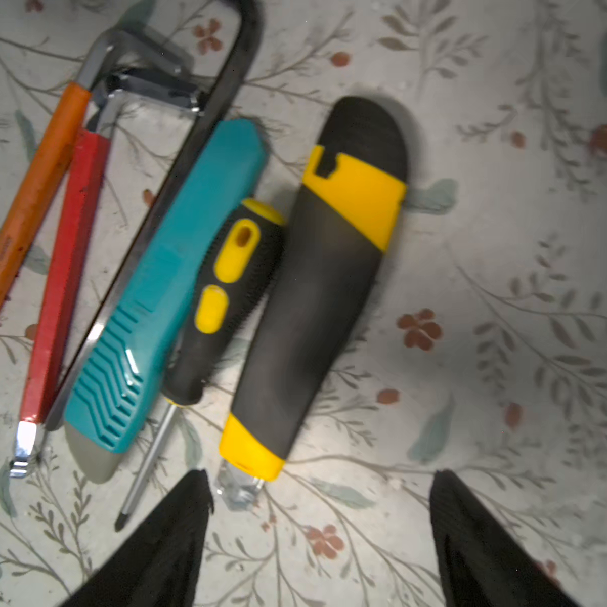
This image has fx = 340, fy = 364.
On the horizontal interval spanning the centers of the black-and-yellow handle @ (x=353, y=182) and the teal cutter, which end, right or left, is the teal cutter at?
[a] left
[b] right
Answer: a
Which is nearer the left edge of the frame, the teal cutter or the black-and-yellow handle?
[a] the teal cutter
[b] the black-and-yellow handle
Answer: a
If this photo were flipped upside down, would the teal cutter appear below the black-and-yellow handle?
[a] no
[b] yes
Answer: a
